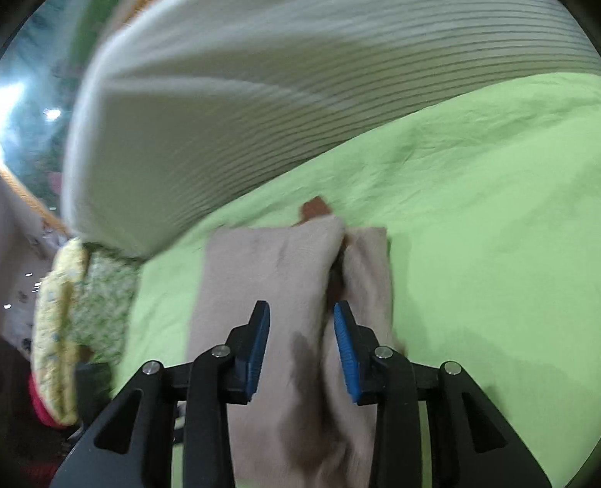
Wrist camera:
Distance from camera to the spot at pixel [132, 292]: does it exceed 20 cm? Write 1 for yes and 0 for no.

1

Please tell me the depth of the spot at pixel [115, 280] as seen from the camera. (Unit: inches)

20.6 in.

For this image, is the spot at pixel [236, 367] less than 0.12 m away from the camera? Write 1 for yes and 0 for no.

1

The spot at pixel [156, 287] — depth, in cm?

42.0 cm.

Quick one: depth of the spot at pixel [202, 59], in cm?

19.6 cm.

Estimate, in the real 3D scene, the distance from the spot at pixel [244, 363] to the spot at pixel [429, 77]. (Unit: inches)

12.6 in.

